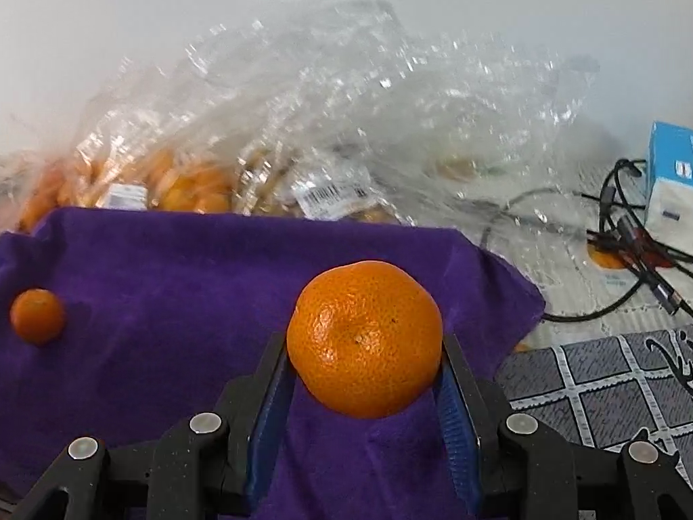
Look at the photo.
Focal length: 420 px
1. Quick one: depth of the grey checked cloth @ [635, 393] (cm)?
Around 17.5 cm.
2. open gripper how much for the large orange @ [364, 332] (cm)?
Around 4.1 cm.
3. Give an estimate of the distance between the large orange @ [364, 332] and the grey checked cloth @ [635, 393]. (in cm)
Around 17.2 cm.
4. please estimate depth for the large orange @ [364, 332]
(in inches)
Around 3.8 in.
